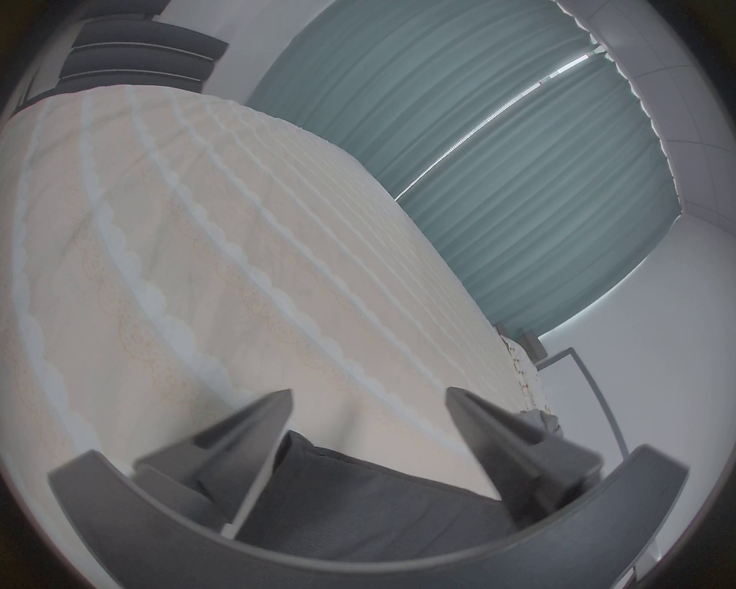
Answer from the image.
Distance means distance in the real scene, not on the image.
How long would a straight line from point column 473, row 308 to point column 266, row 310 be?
94.5cm
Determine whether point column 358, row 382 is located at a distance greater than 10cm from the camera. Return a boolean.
true
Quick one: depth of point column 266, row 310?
13.9cm
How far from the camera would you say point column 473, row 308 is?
88.2cm
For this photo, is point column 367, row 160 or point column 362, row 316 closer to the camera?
point column 362, row 316
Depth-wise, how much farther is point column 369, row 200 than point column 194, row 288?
45.9cm
